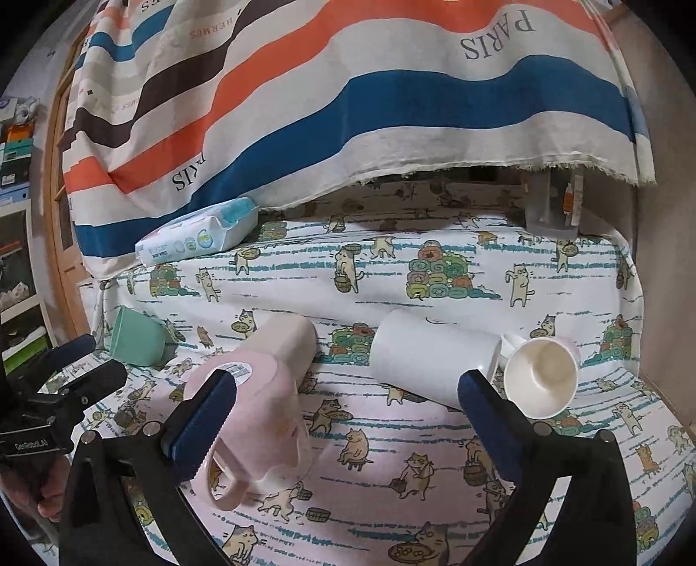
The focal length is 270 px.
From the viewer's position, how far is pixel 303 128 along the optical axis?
11.20 inches

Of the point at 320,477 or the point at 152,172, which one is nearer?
the point at 320,477

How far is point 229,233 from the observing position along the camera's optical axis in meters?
0.327

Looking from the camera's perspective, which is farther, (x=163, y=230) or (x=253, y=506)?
(x=163, y=230)

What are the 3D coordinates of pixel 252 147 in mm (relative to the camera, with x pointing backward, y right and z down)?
(-320, -136, -207)

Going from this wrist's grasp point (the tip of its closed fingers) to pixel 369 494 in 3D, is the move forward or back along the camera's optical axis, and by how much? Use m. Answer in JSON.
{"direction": "forward", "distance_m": 0.026}

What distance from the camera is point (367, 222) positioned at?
14.52 inches

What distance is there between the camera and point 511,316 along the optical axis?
27.4 centimetres

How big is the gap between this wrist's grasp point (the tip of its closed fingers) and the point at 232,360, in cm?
10.3

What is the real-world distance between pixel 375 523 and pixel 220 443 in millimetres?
115

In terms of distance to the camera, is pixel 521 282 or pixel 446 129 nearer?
pixel 446 129

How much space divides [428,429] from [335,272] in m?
0.189

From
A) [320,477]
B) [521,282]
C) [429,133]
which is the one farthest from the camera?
[521,282]

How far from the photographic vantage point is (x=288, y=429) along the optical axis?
0.159 metres

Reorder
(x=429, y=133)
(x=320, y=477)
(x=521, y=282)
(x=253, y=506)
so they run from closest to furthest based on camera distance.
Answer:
1. (x=253, y=506)
2. (x=320, y=477)
3. (x=429, y=133)
4. (x=521, y=282)

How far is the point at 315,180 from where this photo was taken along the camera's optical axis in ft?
1.056

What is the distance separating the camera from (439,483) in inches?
6.05

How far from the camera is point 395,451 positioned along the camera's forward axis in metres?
0.194

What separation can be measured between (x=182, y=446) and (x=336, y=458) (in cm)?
16.7

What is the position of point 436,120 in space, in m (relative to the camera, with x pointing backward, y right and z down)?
(-0.214, 0.088, -0.172)

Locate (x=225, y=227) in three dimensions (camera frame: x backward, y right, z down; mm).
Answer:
(-320, -163, -88)

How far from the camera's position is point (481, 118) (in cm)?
23.1

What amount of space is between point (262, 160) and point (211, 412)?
34.5cm

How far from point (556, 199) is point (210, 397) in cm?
34.3

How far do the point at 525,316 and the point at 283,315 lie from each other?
300 millimetres

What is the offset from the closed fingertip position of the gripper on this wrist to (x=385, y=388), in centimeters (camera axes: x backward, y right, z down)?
(-14.5, 3.9, 6.5)

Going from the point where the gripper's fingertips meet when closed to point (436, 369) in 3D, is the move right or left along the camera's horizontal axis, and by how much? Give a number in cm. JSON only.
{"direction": "right", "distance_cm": 7.5}
